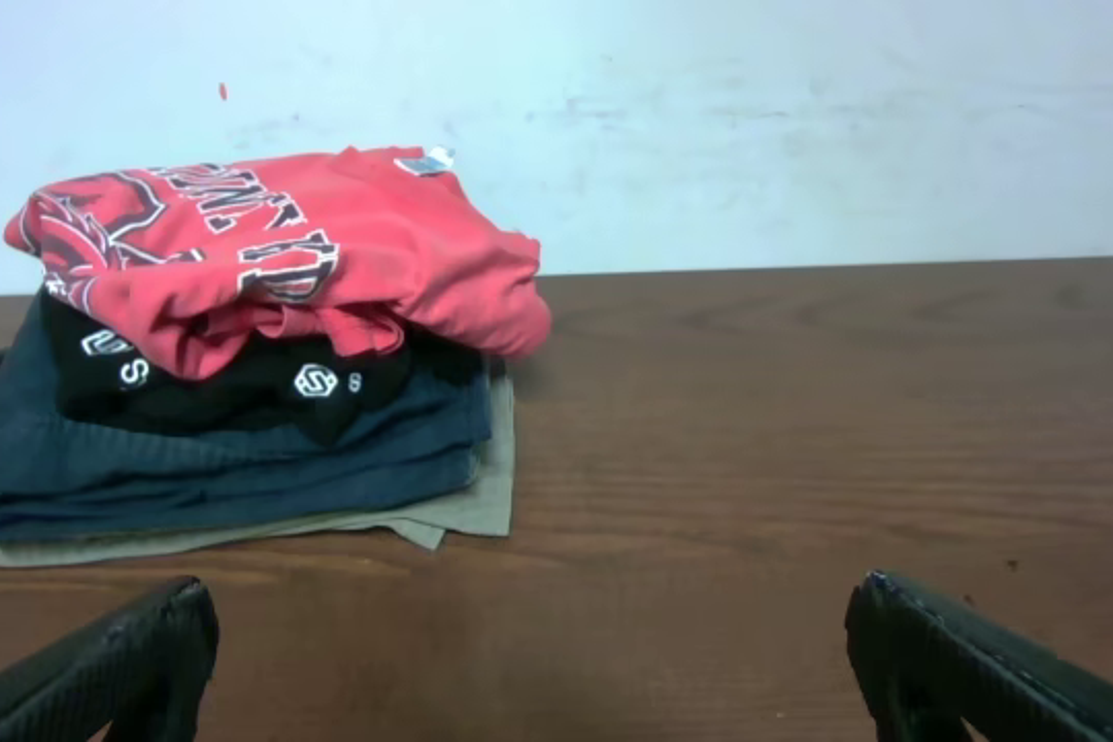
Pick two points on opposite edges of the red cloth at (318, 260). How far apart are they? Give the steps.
Actual size: about 24.6 cm
Endpoints: (47, 280), (536, 245)
Apparent size = sqrt((536 - 47)^2 + (280 - 245)^2) = 490 px
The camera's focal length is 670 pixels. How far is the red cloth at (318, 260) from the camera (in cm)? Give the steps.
Depth = focal length * actual size / apparent size = 670 * 24.6 / 490 = 33.6 cm
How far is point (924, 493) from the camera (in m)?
0.360
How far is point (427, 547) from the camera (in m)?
0.328
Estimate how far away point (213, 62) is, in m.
0.513
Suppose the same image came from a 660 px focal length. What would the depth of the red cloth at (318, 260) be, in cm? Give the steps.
Depth = focal length * actual size / apparent size = 660 * 24.6 / 490 = 33.1 cm
